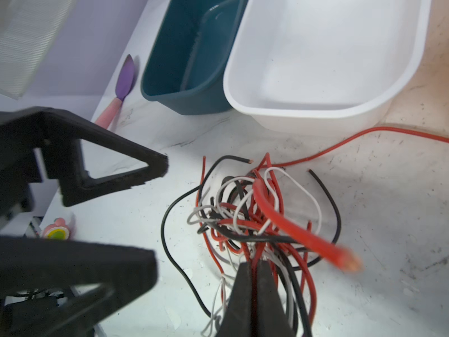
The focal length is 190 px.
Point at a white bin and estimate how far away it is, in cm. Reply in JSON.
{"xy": [322, 63], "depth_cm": 22.3}
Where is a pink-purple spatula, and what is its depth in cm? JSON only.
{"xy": [123, 87], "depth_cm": 44.6}
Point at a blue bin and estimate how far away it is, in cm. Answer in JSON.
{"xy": [183, 74], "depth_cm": 33.8}
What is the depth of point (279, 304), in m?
0.066
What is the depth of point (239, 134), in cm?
25.3
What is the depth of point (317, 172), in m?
0.193
